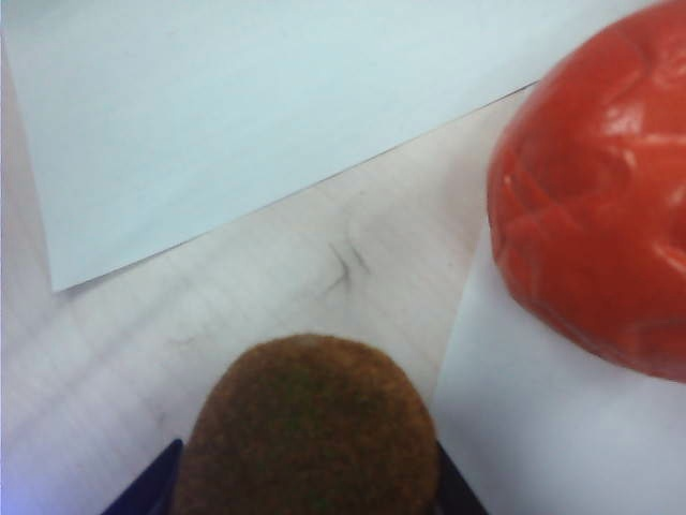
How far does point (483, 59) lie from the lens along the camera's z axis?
0.527ft

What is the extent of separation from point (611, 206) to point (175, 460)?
0.08m

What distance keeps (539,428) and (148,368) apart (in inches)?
4.20

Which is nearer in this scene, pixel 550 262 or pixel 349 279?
pixel 550 262

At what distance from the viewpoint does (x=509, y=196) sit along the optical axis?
0.10 m

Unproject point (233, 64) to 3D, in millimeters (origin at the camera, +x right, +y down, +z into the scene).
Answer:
(-41, -67, 173)

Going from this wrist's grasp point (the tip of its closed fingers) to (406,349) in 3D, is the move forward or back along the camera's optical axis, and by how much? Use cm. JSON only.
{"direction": "forward", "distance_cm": 3.7}

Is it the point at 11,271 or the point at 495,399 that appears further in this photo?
the point at 11,271

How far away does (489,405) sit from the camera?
0.12 m

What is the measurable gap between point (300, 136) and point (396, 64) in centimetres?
4.1

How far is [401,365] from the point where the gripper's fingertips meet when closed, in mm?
43

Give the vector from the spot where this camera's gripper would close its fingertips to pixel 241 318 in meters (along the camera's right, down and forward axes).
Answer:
(-0.022, -0.019, 0.045)

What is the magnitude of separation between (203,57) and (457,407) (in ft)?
0.47

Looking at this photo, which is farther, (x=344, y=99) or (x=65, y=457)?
(x=344, y=99)

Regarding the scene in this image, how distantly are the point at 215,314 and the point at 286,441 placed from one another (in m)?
0.07

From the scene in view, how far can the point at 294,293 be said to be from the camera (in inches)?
5.58

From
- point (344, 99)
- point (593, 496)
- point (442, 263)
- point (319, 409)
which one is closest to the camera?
point (319, 409)

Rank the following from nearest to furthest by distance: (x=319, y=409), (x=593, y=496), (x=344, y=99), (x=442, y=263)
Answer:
1. (x=319, y=409)
2. (x=593, y=496)
3. (x=442, y=263)
4. (x=344, y=99)

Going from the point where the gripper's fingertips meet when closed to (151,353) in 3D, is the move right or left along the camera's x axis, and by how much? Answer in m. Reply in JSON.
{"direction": "left", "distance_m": 0.048}

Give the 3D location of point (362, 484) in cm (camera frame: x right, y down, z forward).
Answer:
(0.2, 3.5, 7.5)

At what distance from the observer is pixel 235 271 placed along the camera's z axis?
146 millimetres

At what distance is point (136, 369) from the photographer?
0.14m

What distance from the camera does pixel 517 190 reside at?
0.09 meters

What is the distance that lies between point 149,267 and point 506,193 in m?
0.11

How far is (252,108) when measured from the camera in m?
0.17

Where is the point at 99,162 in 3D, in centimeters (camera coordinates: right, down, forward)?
(-8.4, -3.1, 16.5)

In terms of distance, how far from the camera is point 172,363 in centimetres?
13.9
